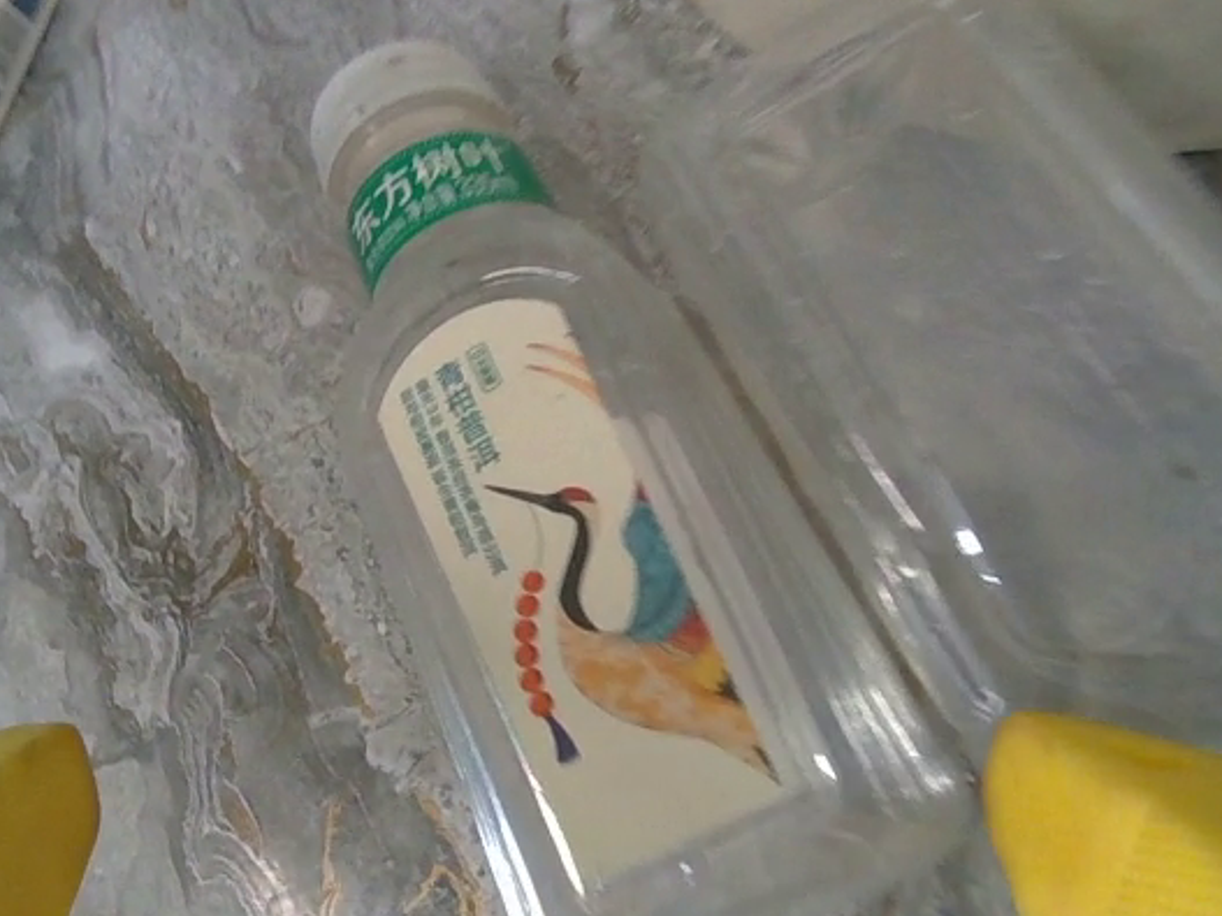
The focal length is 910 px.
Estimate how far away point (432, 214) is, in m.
0.15
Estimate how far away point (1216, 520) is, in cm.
14.4
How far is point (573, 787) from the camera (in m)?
0.11
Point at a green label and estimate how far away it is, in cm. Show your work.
Location: (448, 175)
Edges: (352, 236), (525, 153)
Size in the image = √((525 − 352)² + (236 − 153)²) = 192 px
Actual size ≈ 3.5 cm
Distance = focal length × actual size / size in the image = 910 × 3.5 / 192 = 16.6 cm
